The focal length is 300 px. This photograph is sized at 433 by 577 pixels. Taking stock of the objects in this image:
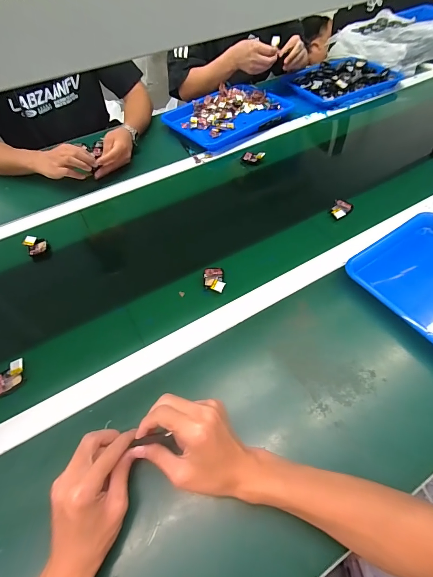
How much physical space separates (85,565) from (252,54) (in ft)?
3.587

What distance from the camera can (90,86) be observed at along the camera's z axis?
869mm

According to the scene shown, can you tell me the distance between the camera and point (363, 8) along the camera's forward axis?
52.71 inches

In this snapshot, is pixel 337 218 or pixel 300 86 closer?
pixel 337 218

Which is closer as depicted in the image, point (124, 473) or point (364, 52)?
point (124, 473)

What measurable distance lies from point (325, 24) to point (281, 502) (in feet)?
6.400

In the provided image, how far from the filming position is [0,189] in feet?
2.483

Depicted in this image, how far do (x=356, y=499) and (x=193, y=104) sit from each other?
97.0 cm

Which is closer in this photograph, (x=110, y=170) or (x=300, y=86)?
(x=110, y=170)

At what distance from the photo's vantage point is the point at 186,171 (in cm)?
75.5

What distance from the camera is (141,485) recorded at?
0.376 metres

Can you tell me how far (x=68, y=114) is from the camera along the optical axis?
2.851 ft

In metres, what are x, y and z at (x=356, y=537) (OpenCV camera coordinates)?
(0.141, 0.250, 0.301)

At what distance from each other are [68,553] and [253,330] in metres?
0.350

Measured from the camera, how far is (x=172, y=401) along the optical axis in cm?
33.9

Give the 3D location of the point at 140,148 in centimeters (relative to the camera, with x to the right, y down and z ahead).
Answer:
(-20.9, -38.4, 82.1)

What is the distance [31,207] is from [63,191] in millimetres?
92

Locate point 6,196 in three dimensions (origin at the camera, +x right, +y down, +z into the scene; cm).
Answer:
(-52.2, -22.9, 74.5)

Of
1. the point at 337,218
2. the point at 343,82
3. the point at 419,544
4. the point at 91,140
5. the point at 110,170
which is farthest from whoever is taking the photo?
the point at 343,82

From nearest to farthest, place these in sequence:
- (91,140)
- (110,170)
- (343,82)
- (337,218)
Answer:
(337,218)
(110,170)
(91,140)
(343,82)

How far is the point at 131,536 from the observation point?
13.81 inches

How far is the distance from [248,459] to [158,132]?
2.916 ft

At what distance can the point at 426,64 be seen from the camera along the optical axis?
1.009 meters
